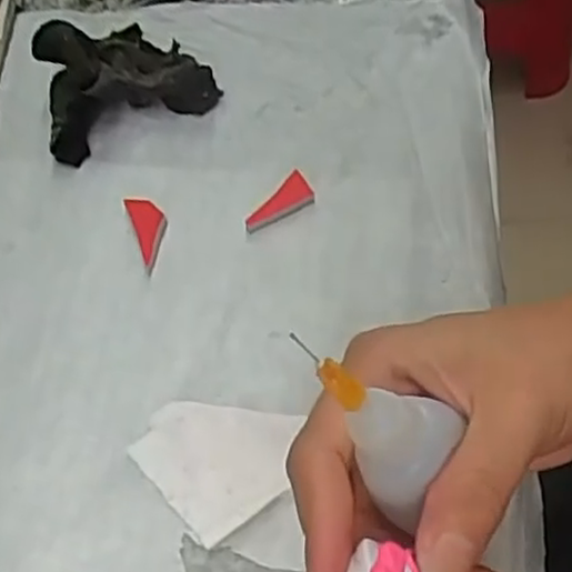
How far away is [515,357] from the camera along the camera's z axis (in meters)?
0.206

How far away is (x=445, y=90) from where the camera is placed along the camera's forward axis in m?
0.398

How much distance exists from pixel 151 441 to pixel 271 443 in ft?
0.151

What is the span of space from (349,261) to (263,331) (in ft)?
0.160

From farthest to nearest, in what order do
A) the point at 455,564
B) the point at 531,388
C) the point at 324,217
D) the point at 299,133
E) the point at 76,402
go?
the point at 299,133
the point at 324,217
the point at 76,402
the point at 531,388
the point at 455,564

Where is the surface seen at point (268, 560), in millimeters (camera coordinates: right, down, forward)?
(-6, 96, 270)

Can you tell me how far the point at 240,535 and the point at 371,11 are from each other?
0.276m

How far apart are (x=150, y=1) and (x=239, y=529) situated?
293 millimetres

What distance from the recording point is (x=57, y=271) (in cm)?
35.2

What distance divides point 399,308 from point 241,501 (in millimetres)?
105

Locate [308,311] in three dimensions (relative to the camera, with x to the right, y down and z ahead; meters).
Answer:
(0.009, 0.011, 0.331)

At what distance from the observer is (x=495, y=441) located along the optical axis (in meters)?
0.190

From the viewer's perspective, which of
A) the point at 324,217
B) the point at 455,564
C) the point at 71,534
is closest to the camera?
the point at 455,564

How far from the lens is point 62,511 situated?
291mm

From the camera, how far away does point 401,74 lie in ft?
1.323

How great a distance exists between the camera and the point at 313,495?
0.621ft

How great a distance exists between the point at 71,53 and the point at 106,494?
212mm

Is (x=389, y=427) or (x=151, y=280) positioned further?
(x=151, y=280)

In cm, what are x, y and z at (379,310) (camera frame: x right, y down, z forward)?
(3.9, 1.1, 33.0)

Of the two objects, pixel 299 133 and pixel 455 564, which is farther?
pixel 299 133

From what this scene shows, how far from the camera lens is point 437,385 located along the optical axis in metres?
0.206

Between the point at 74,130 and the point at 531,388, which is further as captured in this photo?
the point at 74,130

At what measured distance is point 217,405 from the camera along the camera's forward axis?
0.303 meters
